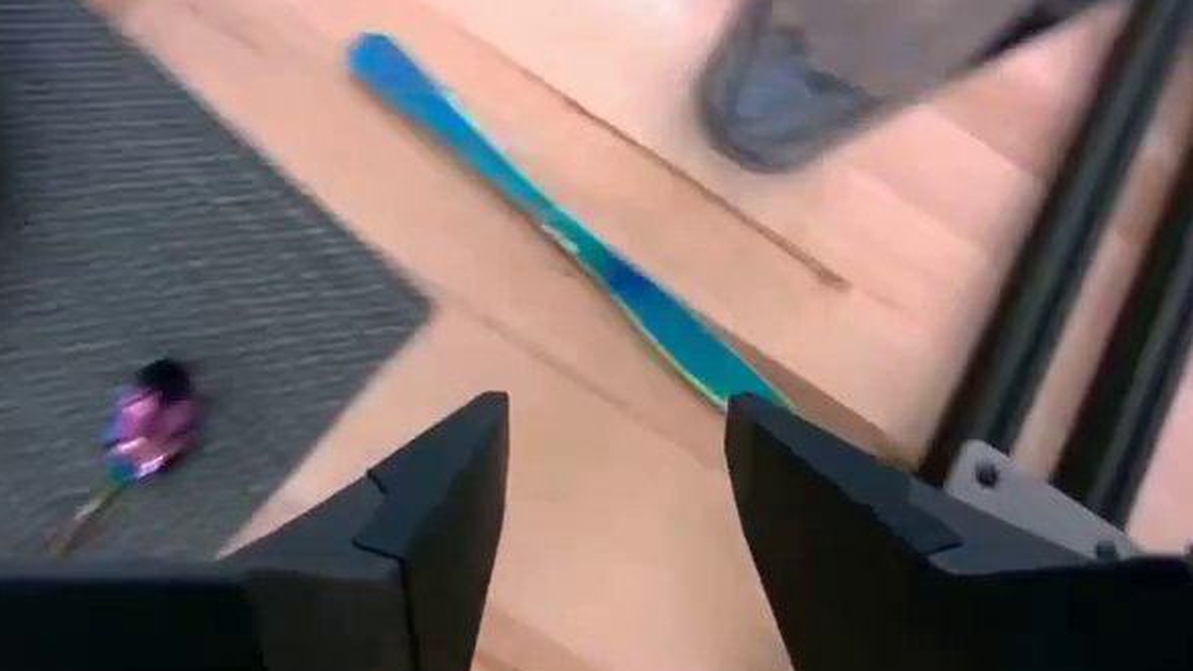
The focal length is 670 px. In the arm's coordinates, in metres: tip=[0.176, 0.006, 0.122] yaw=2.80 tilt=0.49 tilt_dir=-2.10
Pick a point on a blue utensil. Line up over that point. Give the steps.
Blue utensil: pixel (624, 281)
Going straight down, the gripper lands at: (568, 413)
Offset right in the image ≈ 0.021 m
Offset up in the image ≈ 0.050 m
Image right, in the arm's axes = (cos(yaw), sin(yaw)) = (cos(2.80), sin(2.80)) = (-0.942, 0.335)
Image up, in the arm's axes = (-sin(yaw), cos(yaw)) = (-0.335, -0.942)
Move = offset right × image right + offset up × image up = 0.021 × (-0.942, 0.335) + 0.050 × (-0.335, -0.942) = (-0.037, -0.040) m
Target = tip + move = (0.176, 0.006) + (-0.037, -0.040) = (0.139, -0.034) m
Length of the move = √((-0.037)² + (-0.040)²) = 0.054 m
Lined up to begin with (within 0.02 m)? 0.054 ≥ 0.02, so no
